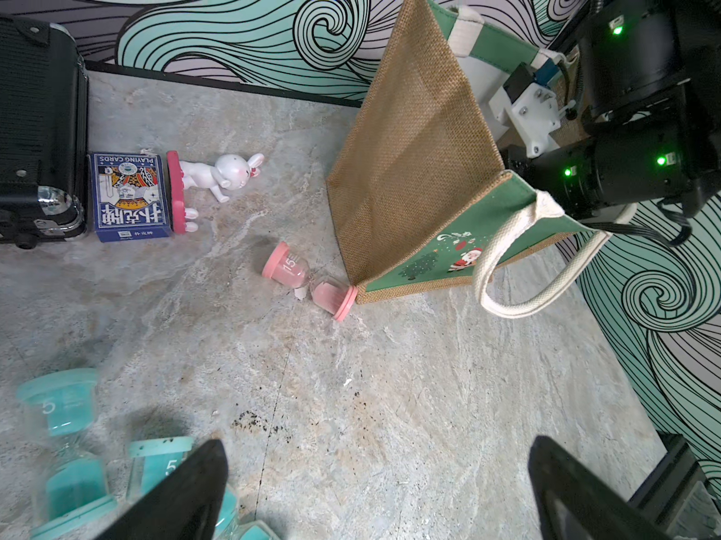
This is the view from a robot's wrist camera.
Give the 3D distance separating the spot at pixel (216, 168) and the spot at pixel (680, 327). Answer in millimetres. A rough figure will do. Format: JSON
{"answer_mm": 793}

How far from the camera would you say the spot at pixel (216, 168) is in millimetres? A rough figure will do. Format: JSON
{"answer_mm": 352}

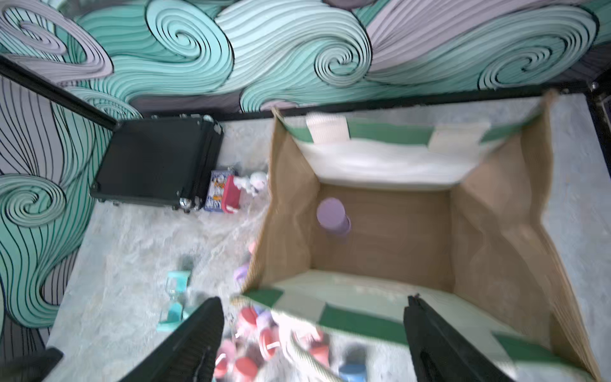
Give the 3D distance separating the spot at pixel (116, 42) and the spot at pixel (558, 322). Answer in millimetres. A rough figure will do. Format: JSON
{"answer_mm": 729}

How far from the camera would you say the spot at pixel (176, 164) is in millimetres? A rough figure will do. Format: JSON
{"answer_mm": 475}

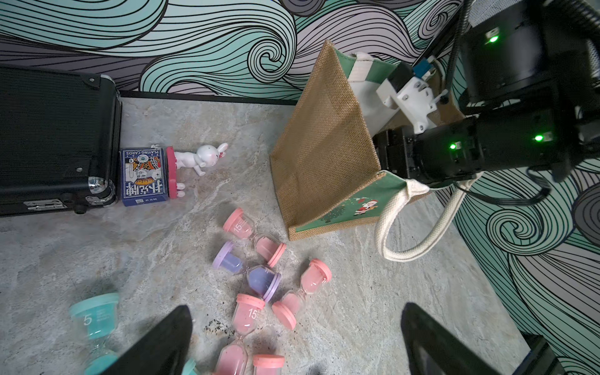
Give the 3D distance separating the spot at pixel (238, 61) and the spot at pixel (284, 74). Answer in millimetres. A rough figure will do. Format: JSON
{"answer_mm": 120}

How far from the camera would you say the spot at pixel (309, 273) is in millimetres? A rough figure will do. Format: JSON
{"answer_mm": 355}

